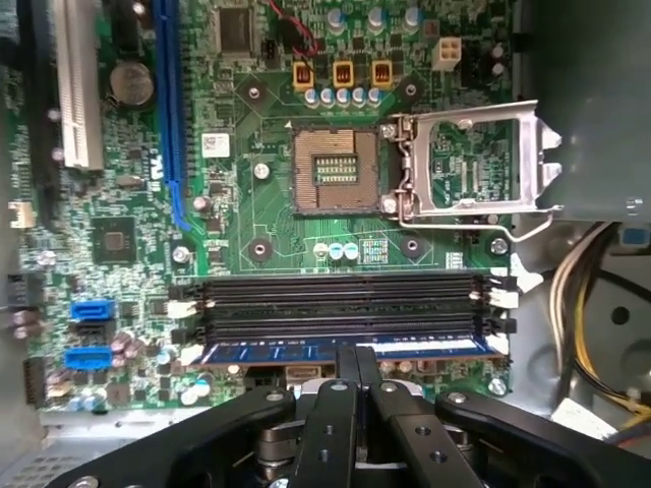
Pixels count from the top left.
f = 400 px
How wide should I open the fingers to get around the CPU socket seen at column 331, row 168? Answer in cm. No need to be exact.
Approx. 4 centimetres
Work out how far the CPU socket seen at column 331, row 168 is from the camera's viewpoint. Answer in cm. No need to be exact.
Approx. 19 centimetres
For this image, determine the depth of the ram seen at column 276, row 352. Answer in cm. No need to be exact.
Approx. 19 centimetres
